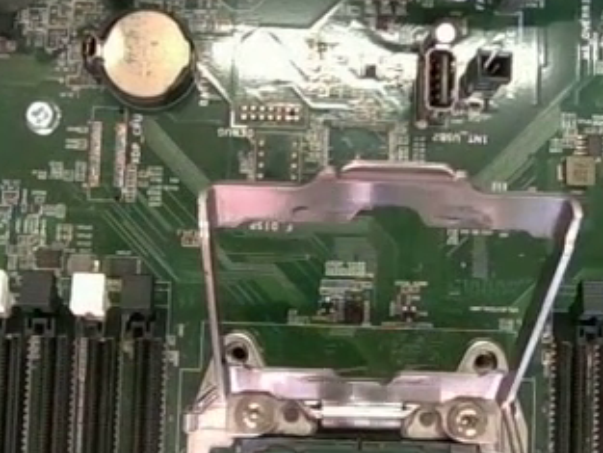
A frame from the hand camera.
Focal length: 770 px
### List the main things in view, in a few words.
Circuit board, coin battery, metal frame, memory slots, USB port, screws

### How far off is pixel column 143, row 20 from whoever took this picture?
17.3cm

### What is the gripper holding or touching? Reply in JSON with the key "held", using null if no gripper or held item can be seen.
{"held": null}

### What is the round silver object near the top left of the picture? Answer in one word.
Battery

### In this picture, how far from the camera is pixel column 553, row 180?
17.6cm

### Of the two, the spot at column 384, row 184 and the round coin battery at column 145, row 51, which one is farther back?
the round coin battery

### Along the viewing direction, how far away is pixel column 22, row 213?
17.4cm

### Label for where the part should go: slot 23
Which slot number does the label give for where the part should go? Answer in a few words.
Slot 23

